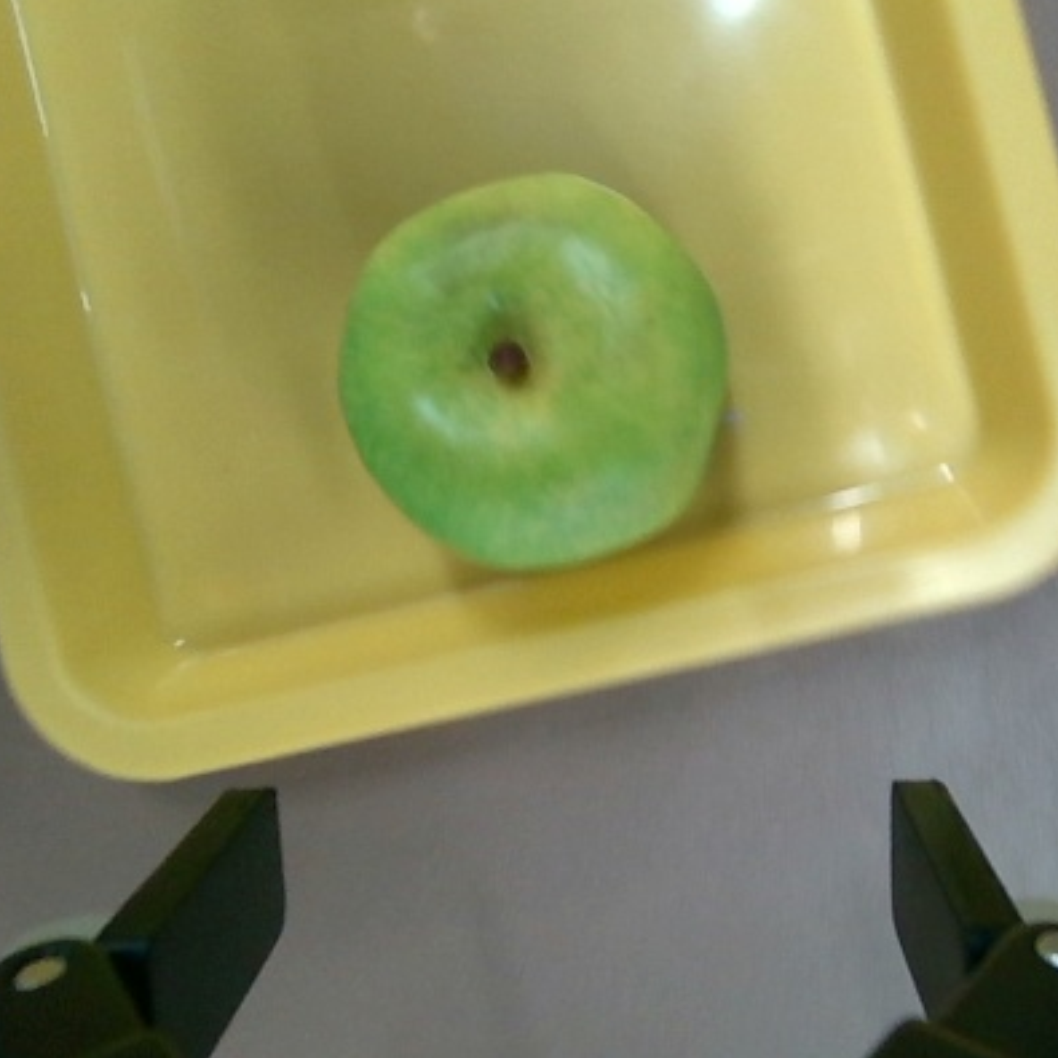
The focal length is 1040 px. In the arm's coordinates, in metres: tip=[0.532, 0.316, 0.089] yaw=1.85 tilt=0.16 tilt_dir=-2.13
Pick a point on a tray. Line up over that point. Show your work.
Tray: pixel (970, 317)
Where the gripper would land: (649, 665)
Error right in the image ≈ 0.078 m
Error up in the image ≈ 0.085 m
Image right, in the arm's axes = (cos(yaw), sin(yaw)) = (cos(1.85), sin(1.85)) = (-0.276, 0.961)
Image up, in the arm's axes = (-sin(yaw), cos(yaw)) = (-0.961, -0.276)
Move = error right × image right + error up × image up = 0.078 × (-0.276, 0.961) + 0.085 × (-0.961, -0.276) = (-0.103, 0.051) m
New position = tip + move = (0.532, 0.316) + (-0.103, 0.051) = (0.429, 0.367) m
Distance to move = √((-0.103)² + 0.051²) = 0.115 m
Lined up already (within 0.02 m)? 0.115 ≥ 0.02, so no
